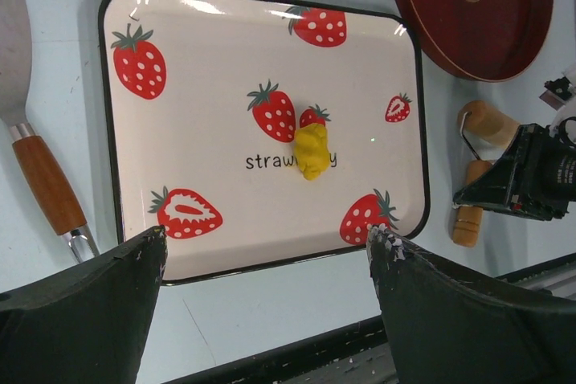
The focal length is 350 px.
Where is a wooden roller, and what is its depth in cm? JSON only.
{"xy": [490, 123], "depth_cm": 45.6}
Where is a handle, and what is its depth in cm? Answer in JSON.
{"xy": [45, 177], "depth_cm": 26.0}
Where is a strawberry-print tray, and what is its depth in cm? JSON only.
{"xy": [232, 70], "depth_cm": 33.8}
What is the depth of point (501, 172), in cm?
41.1
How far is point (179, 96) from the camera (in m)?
0.318
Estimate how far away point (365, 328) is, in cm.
41.1
